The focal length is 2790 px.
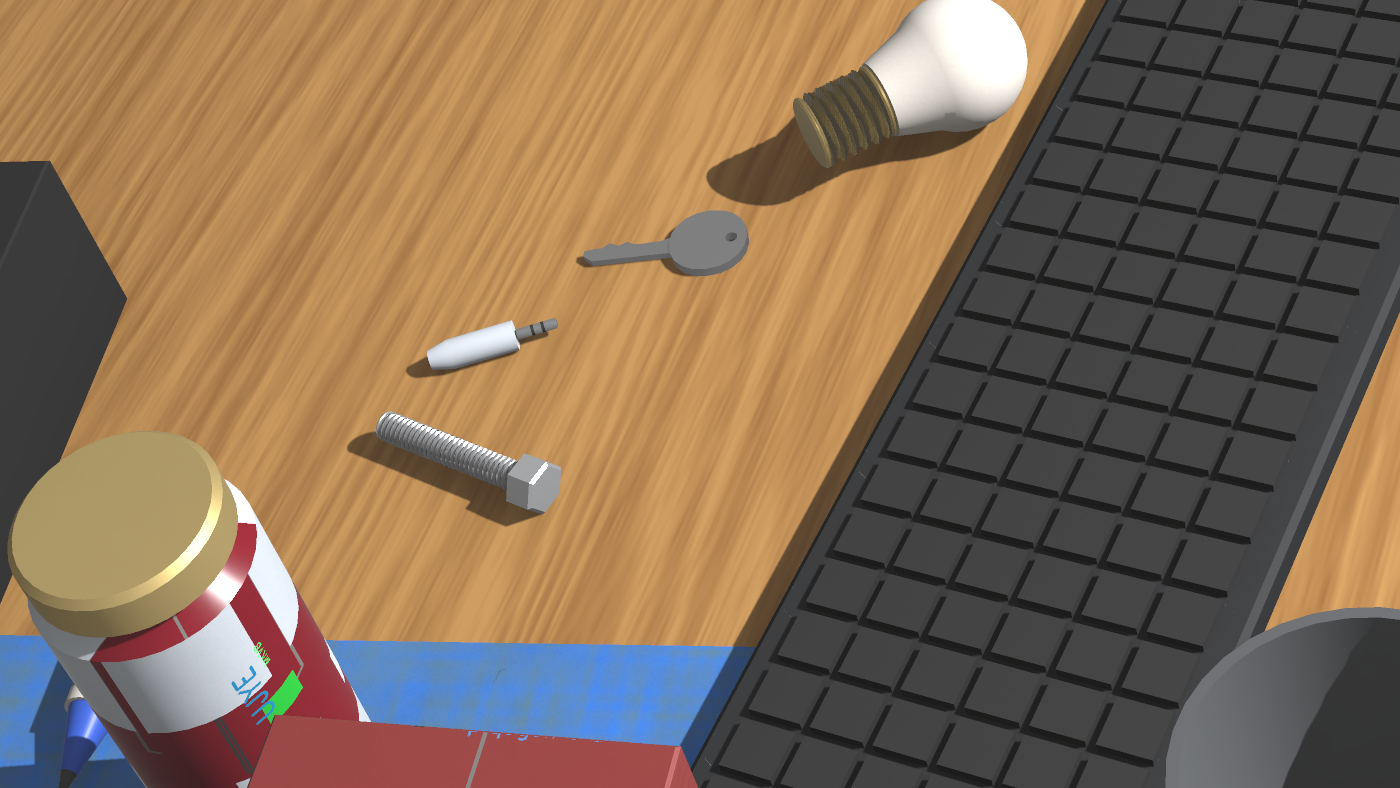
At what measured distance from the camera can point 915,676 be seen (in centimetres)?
76.2

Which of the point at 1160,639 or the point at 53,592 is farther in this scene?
the point at 1160,639

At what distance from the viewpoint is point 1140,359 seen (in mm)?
817

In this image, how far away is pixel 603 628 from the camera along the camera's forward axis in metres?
0.820

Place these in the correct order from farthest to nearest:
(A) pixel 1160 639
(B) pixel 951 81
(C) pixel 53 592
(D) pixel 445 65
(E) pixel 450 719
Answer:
(D) pixel 445 65
(B) pixel 951 81
(E) pixel 450 719
(A) pixel 1160 639
(C) pixel 53 592

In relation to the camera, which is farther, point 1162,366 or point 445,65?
point 445,65

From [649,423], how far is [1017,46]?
6.74 inches

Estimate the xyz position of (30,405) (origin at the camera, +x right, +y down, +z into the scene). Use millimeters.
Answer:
(-215, 4, 895)

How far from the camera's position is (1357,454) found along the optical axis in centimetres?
79.9

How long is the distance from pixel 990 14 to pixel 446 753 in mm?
404

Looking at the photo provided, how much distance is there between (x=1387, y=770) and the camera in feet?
2.271

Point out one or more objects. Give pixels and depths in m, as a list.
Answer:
- bolt [476, 461]: 0.859 m
- key [687, 245]: 0.910 m

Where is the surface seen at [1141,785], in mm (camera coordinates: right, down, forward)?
(115, 102, 724)

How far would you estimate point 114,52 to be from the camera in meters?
1.049

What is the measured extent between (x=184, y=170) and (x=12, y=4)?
140mm

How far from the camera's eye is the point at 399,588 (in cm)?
84.7

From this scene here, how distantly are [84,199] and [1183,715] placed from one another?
0.501 meters

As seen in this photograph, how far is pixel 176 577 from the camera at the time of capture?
66.9 centimetres
